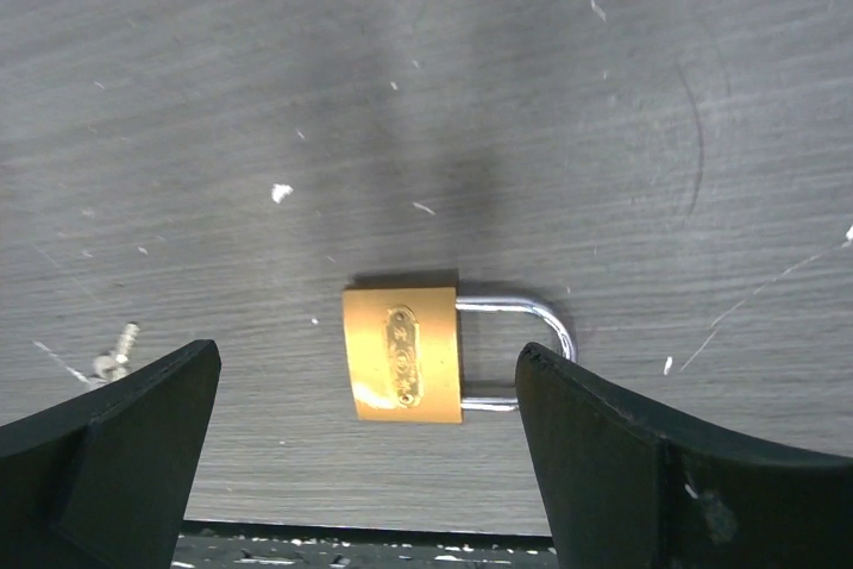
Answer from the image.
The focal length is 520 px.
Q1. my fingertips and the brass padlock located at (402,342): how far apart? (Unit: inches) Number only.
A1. 2.9

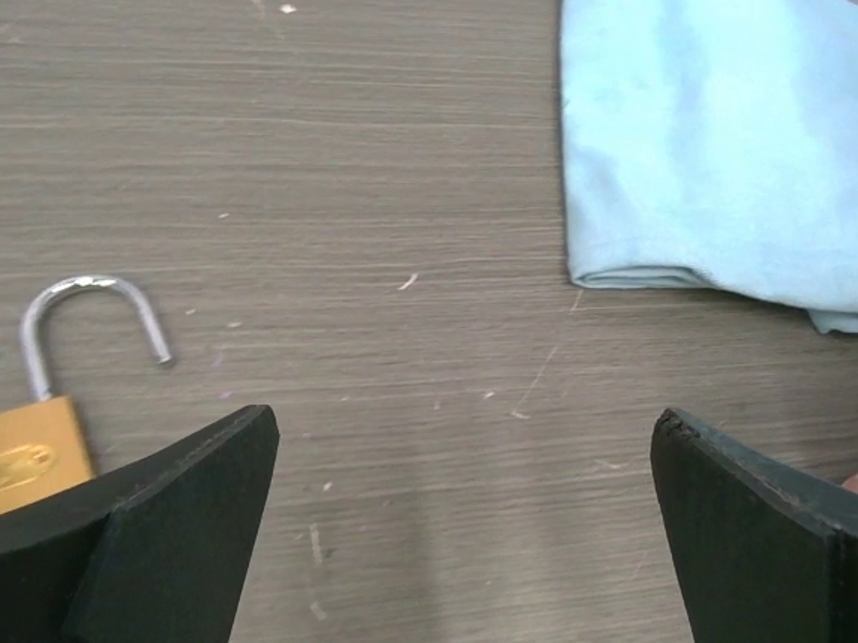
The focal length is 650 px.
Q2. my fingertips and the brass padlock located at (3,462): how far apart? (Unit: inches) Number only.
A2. 8.2

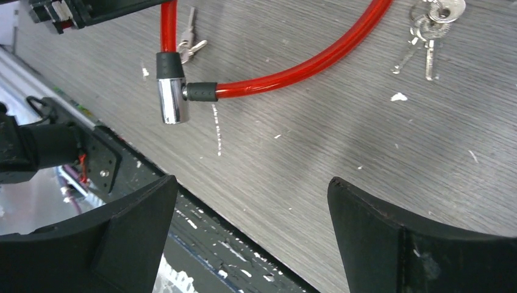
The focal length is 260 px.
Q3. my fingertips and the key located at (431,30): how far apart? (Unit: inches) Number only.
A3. 6.6

